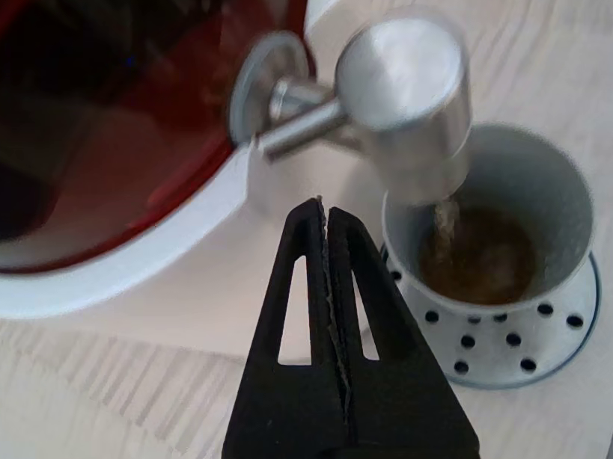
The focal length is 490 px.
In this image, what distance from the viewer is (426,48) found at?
0.091 meters

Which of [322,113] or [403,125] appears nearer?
[403,125]

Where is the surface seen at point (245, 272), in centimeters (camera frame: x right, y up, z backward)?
(-2.1, -1.5, -16.5)

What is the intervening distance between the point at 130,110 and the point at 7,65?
2.8cm

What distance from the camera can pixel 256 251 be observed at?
0.518ft

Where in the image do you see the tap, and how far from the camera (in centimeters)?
[402,97], 9.1 centimeters

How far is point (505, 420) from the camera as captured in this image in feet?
1.003

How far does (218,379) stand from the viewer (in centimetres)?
37.0

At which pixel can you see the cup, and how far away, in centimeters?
(551, 187), 20.8 centimeters

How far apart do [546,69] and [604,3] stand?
0.201 feet

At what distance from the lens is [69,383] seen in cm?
40.8

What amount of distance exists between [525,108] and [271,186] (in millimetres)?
282

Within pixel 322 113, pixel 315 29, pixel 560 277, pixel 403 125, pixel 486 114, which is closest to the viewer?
pixel 403 125

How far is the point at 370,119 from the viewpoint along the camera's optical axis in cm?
9.5

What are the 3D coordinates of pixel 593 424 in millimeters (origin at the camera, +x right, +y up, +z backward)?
(168, -115, -292)

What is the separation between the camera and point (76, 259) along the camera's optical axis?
0.140 meters

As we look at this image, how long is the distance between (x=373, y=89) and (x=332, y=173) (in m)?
0.101

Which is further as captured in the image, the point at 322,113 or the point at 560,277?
the point at 560,277

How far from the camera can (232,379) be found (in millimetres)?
367
